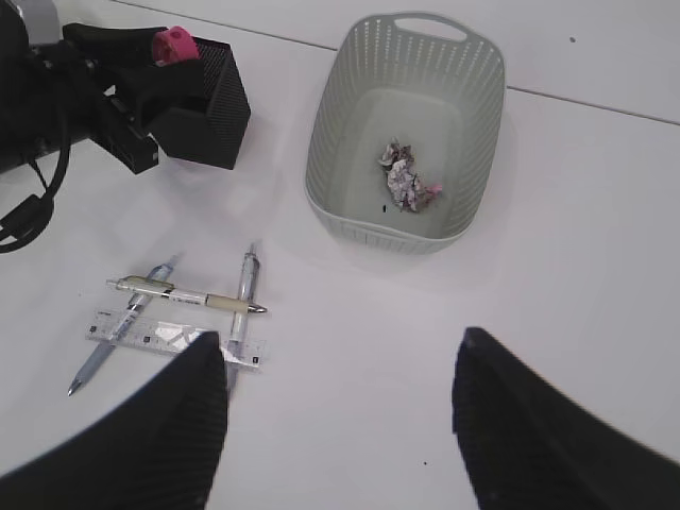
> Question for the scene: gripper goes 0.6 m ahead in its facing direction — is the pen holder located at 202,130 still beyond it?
no
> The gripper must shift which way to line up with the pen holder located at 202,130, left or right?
left
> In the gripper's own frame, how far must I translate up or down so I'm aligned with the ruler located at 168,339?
down by 0.21 m
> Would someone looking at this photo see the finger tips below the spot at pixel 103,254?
yes
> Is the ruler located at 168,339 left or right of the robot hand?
left
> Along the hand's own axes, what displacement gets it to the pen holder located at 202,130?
left by 0.11 m, down by 0.03 m, forward by 0.36 m
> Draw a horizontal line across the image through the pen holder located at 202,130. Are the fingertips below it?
yes
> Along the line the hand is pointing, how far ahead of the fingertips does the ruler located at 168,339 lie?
approx. 0.30 m
